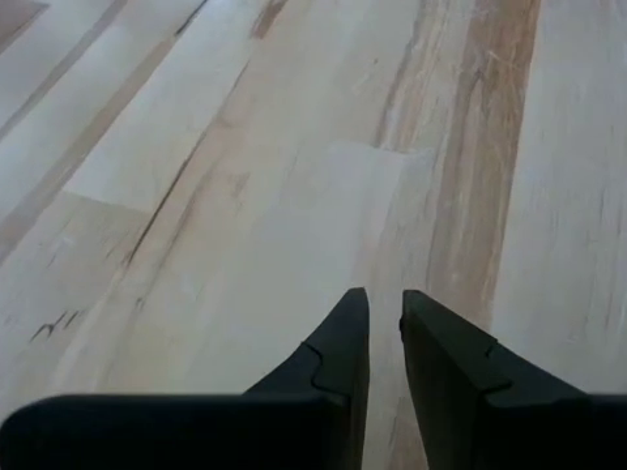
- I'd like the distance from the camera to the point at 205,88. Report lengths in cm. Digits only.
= 20.8
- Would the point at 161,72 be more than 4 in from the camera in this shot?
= yep
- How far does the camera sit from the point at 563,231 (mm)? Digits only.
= 150
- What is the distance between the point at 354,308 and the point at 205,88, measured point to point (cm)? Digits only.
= 15.8
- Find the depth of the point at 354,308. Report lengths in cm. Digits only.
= 9.0
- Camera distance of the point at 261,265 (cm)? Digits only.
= 15.7
